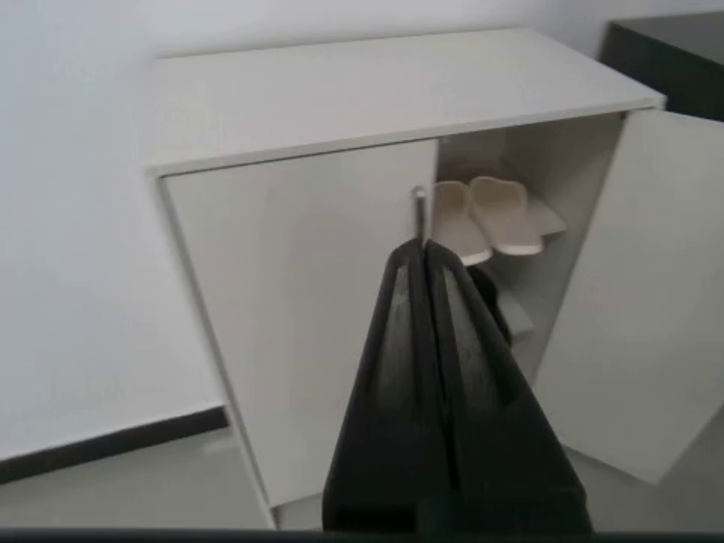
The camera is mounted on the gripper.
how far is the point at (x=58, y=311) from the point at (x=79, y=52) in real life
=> Estimated: 461 mm.
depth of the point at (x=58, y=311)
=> Approximately 898 mm.
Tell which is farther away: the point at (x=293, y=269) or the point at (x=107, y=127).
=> The point at (x=107, y=127) is the more distant one.
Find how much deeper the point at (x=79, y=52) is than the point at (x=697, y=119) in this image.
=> Roughly 125 mm farther from the camera.
